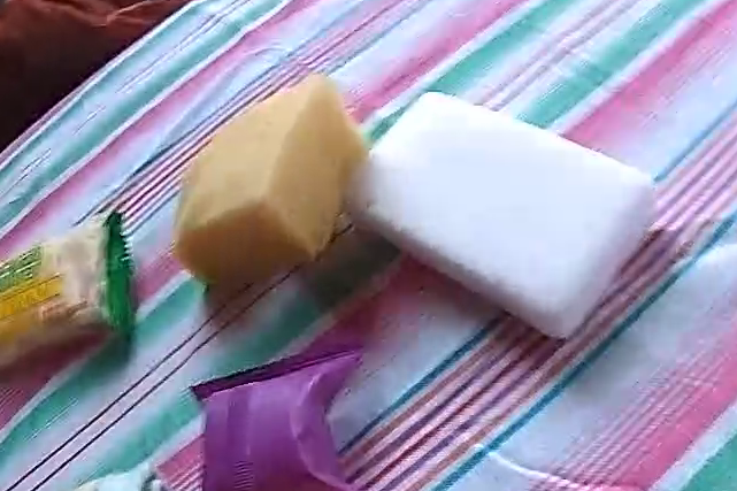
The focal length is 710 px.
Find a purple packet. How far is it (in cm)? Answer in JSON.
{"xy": [275, 455], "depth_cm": 18.6}
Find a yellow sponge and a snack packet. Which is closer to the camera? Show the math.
Yellow sponge: pixel (269, 202), depth ≈ 21.5 cm
Snack packet: pixel (33, 312), depth ≈ 28.3 cm
Depths: 21.5 < 28.3
Closer: yellow sponge
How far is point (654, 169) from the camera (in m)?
0.212
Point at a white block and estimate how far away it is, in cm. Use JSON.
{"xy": [505, 214], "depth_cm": 20.7}
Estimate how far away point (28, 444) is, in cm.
27.1
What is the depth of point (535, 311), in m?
0.192
